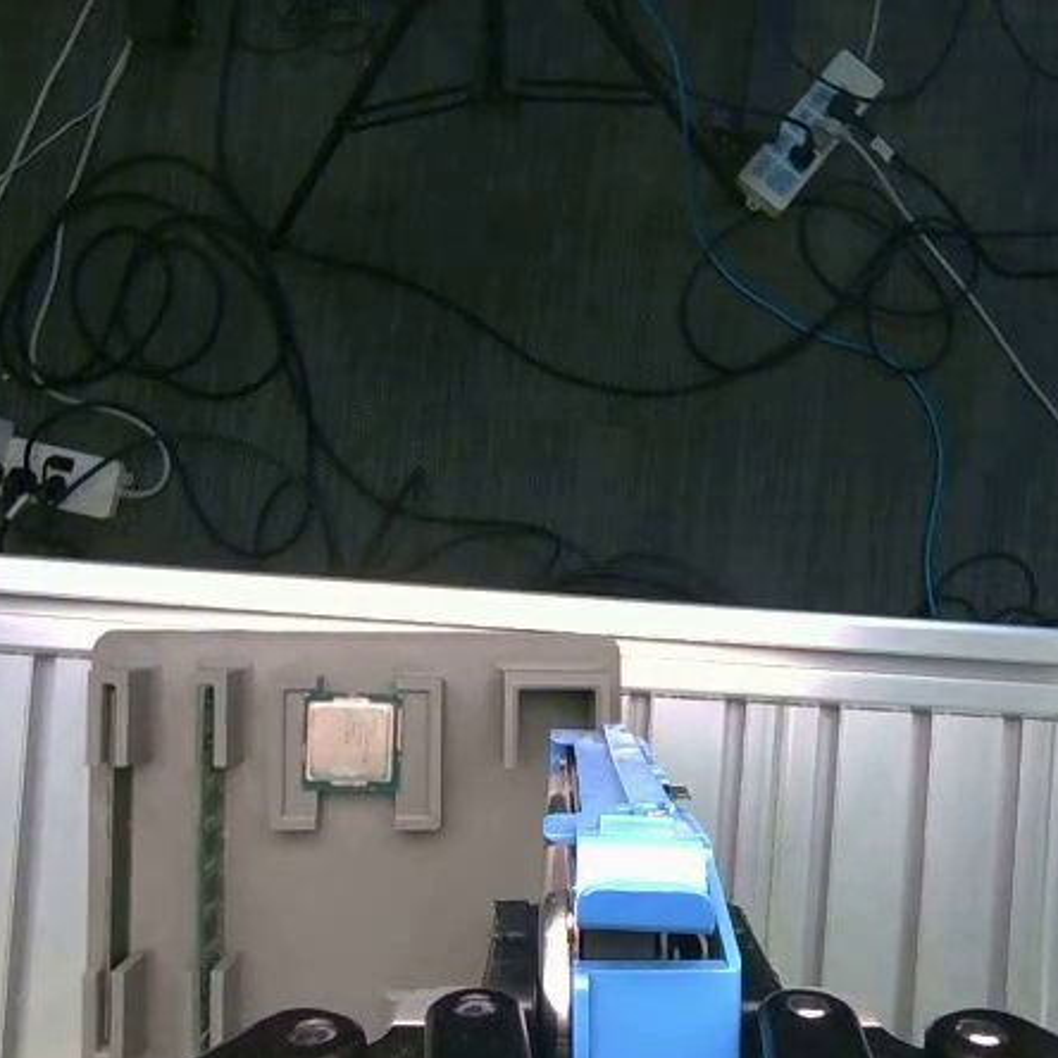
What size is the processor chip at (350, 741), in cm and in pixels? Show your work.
Physical size ≈ 3.3 cm
Endpoints: (306, 739), (394, 743)
Size in the image = √((394 − 306)² + (743 − 739)²) = 88 px
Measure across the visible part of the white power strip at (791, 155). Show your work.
Physical size ≈ 25.3 cm
Endpoints: (750, 207), (866, 64)
Size in the image = √((866 − 750)² + (207 − 64)²) = 184 px
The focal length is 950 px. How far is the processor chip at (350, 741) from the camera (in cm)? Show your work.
Depth = focal length × physical size / size in the image = 950 × 3.3 / 88 = 35.6 cm
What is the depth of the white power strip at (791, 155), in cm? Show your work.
Depth = focal length × physical size / size in the image = 950 × 25.3 / 184 = 130.6 cm
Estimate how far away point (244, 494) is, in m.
1.191
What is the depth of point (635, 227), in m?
1.231
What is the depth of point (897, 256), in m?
1.246
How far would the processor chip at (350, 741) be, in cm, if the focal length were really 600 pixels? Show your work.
Depth = focal length × physical size / size in the image = 600 × 3.3 / 88 = 22.5 cm
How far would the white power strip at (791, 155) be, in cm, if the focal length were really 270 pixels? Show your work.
Depth = focal length × physical size / size in the image = 270 × 25.3 / 184 = 37.1 cm
